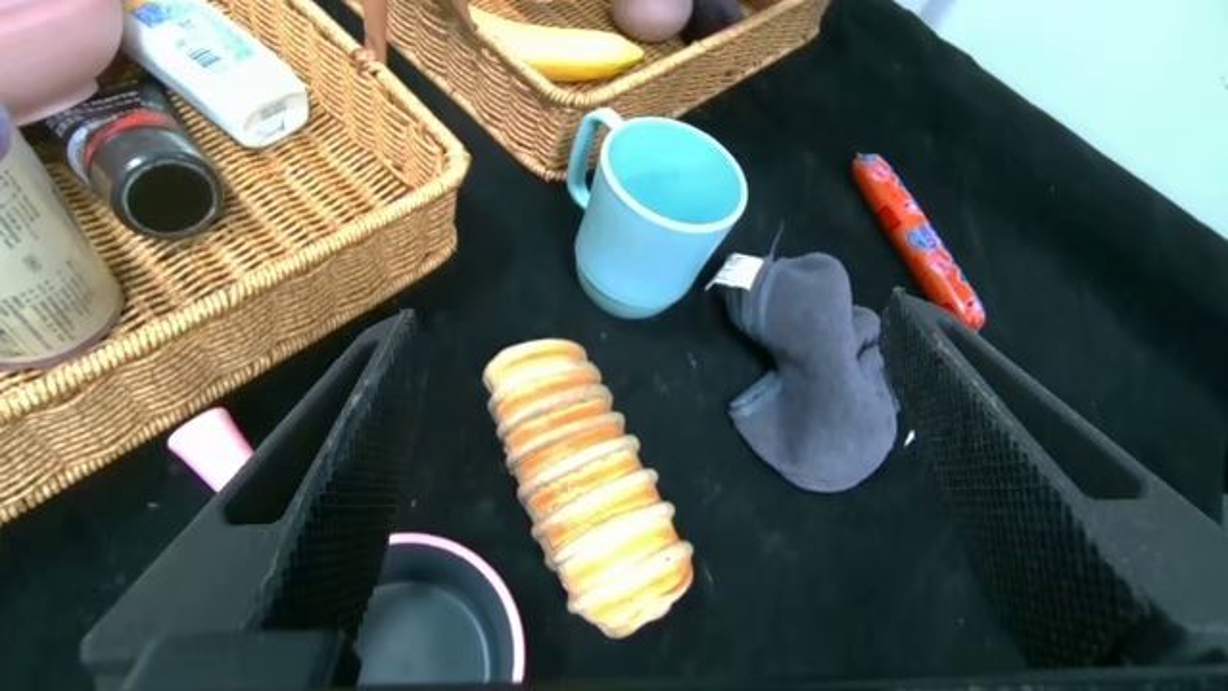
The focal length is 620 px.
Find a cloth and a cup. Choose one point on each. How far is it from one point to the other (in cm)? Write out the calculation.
Cloth: pixel (812, 415), depth: about 34.3 cm
Cup: pixel (693, 202), depth: about 35.5 cm
Gap across the image: about 13.6 cm
Depth gap = 35.5 - 34.3 = 1.2 cm
Total distance = sqrt(gap across the image^2 + depth gap^2) = sqrt(13.6^2 + 1.2^2) = 13.7 cm
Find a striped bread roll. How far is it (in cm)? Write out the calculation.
Location: (616, 549)
Edges: (515, 345), (651, 618)
Apparent size = sqrt((651 - 515)^2 + (618 - 345)^2) = 305 px
Real size: about 14.1 cm
Distance = focal length * real size / apparent size = 620 * 14.1 / 305 = 28.7 cm
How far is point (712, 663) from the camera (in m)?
0.287
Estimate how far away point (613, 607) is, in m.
0.263
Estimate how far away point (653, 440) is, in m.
0.340
